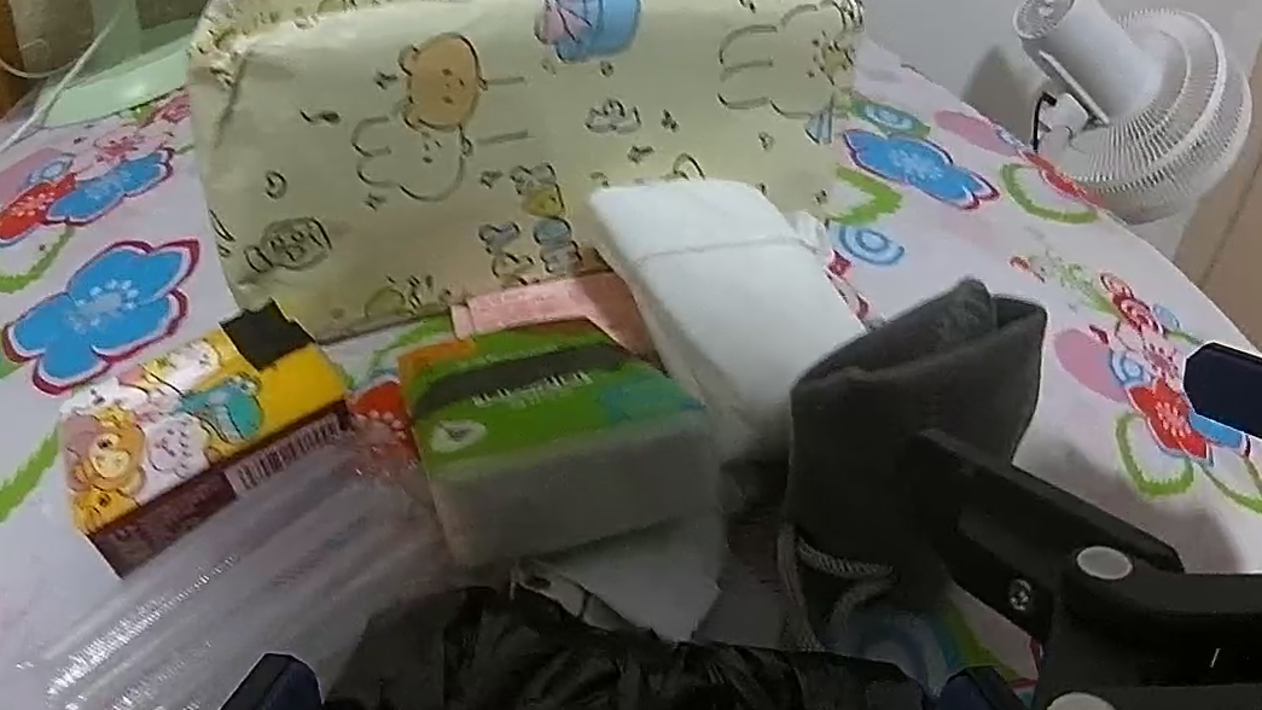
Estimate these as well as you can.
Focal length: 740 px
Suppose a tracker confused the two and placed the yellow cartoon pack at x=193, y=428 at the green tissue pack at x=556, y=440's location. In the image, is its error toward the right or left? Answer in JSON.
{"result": "right"}
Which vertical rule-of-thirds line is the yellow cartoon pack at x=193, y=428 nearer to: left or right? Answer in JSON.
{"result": "left"}
